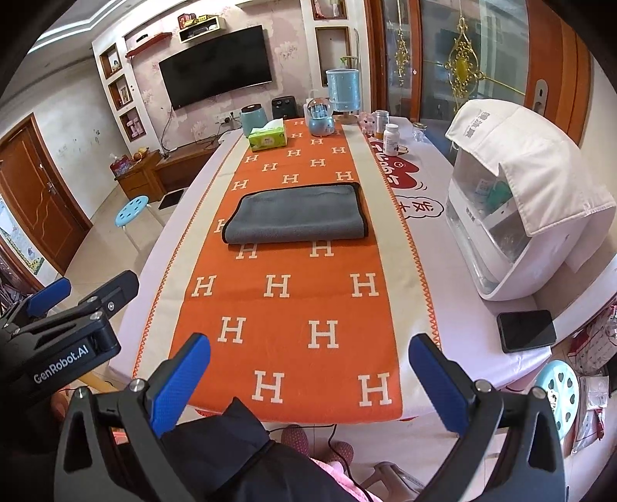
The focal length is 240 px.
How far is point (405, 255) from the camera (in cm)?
41.6
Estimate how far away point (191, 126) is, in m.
2.006
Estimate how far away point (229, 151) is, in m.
0.831
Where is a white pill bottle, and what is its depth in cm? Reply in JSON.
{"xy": [390, 134], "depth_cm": 60.8}
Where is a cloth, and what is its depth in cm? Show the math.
Location: (318, 211)
Opposite edges: (229, 218), (361, 210)
Size in pixels = sqrt((361 - 229)^2 + (218 - 210)^2) = 132 px
True size: about 29.1 cm
Depth = focal length * true size / size in pixels = 240 * 29.1 / 132 = 52.9 cm
